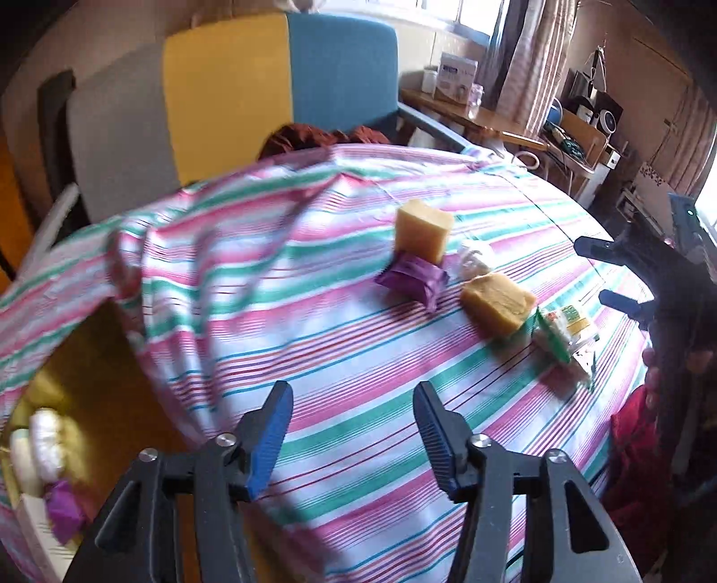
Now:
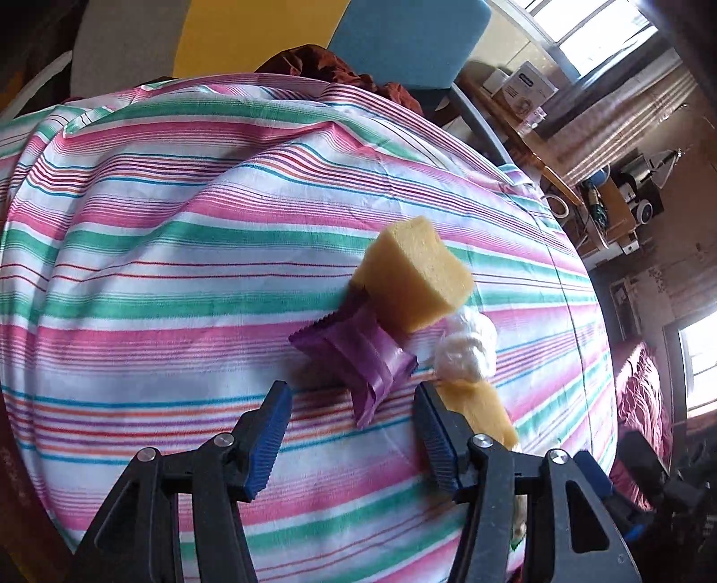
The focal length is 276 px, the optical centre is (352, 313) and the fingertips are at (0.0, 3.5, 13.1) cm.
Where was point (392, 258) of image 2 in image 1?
[406, 222]
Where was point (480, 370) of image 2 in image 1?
[486, 264]
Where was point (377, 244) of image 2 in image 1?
[397, 220]
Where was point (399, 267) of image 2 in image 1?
[411, 224]
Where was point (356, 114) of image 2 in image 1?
[350, 162]
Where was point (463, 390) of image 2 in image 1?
[482, 280]
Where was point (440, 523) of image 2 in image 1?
[516, 374]
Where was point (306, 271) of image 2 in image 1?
[366, 253]
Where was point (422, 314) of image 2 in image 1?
[435, 243]
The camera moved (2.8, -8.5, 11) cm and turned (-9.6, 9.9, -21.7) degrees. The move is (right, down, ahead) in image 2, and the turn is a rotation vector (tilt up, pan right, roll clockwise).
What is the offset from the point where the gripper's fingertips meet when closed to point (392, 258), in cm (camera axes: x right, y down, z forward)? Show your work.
In image 1: (406, 222)
Lens distortion: too large to triangulate
Estimated depth ≈ 13.7 cm
Right of the camera = (x − centre x) × depth / focal length = (392 − 352) × 13.7 / 276 = 2.0 cm
Down from the camera = (y − centre y) × depth / focal length = (258 − 313) × 13.7 / 276 = -2.7 cm
From the fingertips = (right, down, depth) − fingertips = (2.0, -2.7, 13.7) − (0.0, 3.5, 13.1) = (2.0, -6.2, 0.6) cm
Between the fingers? no
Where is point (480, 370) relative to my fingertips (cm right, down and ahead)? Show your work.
In image 1: (486, 264)
Lens distortion: small
Without the rotation = (486, 264) rotated by (9.6, -9.9, 21.7) degrees = (451, 264)
Shift in y = 264 − 370 = -106 px
Pixels from centre = 264 − 313 = -49 px
Depth = (focal length × move down − pixels from centre × move ahead) / shift = (276 × (-8.5) − (-49) × 11) / (-106) = (-2346 − (-539)) / (-106) = -1807 / (-106) = 17.0 cm
Right of the camera ≈ 8.7 cm
Down from the camera ≈ 3.9 cm
From the fingertips = (right, down, depth) − fingertips = (8.7, 3.9, 17.0) − (0.0, 3.5, 13.1) = (8.7, 0.4, 3.9) cm
Between the fingers? no
